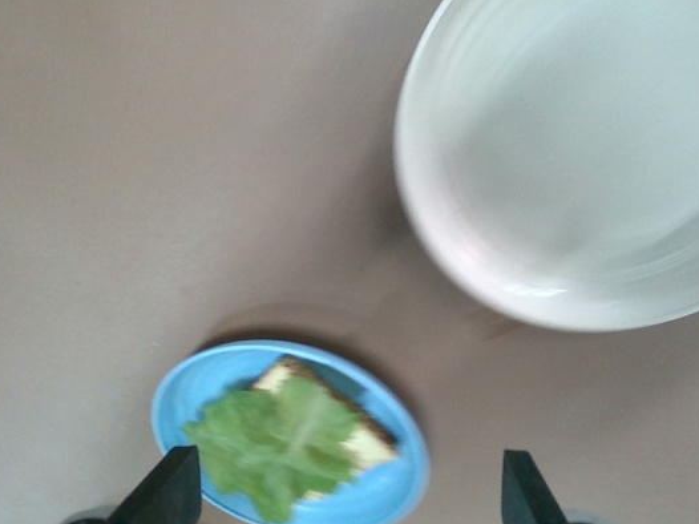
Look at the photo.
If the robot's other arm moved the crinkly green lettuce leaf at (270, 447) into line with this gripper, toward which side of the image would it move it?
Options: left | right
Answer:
right
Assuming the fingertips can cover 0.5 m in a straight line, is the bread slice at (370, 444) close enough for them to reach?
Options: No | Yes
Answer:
Yes
